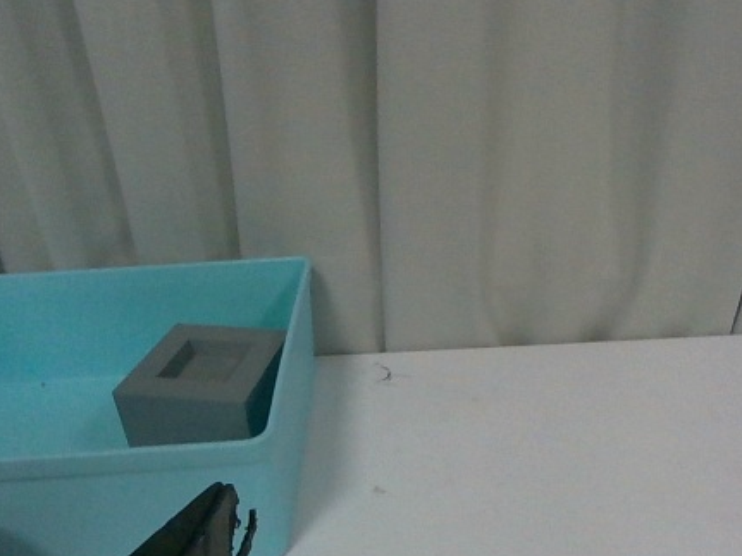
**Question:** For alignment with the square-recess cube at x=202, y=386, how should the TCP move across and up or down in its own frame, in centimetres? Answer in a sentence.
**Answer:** Move 15.6 centimetres left and 17.9 centimetres down.

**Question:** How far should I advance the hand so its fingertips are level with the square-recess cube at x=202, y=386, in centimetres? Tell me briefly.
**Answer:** About 28.8 centimetres, forward only.

